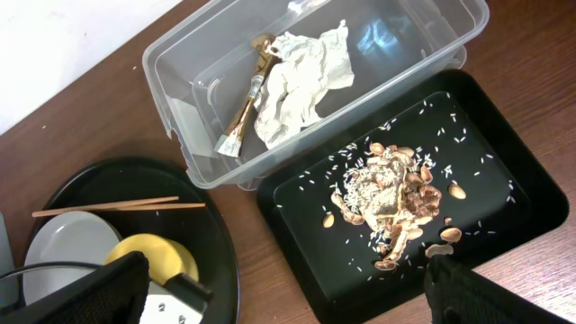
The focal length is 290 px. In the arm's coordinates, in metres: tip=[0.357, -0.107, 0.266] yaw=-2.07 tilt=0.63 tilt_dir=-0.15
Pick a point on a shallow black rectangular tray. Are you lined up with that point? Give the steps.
Shallow black rectangular tray: at (504, 171)
Going straight down, the gripper lands at: (340, 224)
Offset right in the picture ≈ 0.181 m
Offset up in the picture ≈ 0.059 m
Picture right, in the arm's axes = (cos(yaw), sin(yaw)) = (cos(-2.07), sin(-2.07)) = (-0.479, -0.878)
Picture up, in the arm's axes = (-sin(yaw), cos(yaw)) = (0.878, -0.479)
Move = offset right × picture right + offset up × picture up = 0.181 × (-0.479, -0.878) + 0.059 × (0.878, -0.479) = (-0.035, -0.187) m
New position = tip + move = (0.357, -0.107) + (-0.035, -0.187) = (0.322, -0.294) m
Distance to move = √((-0.035)² + (-0.187)²) = 0.190 m
Lined up (within 0.02 m)? 0.190 ≥ 0.02, so no
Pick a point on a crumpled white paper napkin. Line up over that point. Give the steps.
Crumpled white paper napkin: at (301, 81)
Going straight down, the gripper lands at: (340, 224)
Offset right in the picture ≈ -0.038 m
Offset up in the picture ≈ 0.170 m
Picture right, in the arm's axes = (cos(yaw), sin(yaw)) = (cos(-2.07), sin(-2.07)) = (-0.479, -0.878)
Picture up, in the arm's axes = (-sin(yaw), cos(yaw)) = (0.878, -0.479)
Move = offset right × picture right + offset up × picture up = -0.038 × (-0.479, -0.878) + 0.170 × (0.878, -0.479) = (0.167, -0.048) m
New position = tip + move = (0.357, -0.107) + (0.167, -0.048) = (0.524, -0.155) m
Distance to move = √(0.167² + (-0.048)²) = 0.174 m
Lined up already (within 0.02 m)? 0.174 ≥ 0.02, so no
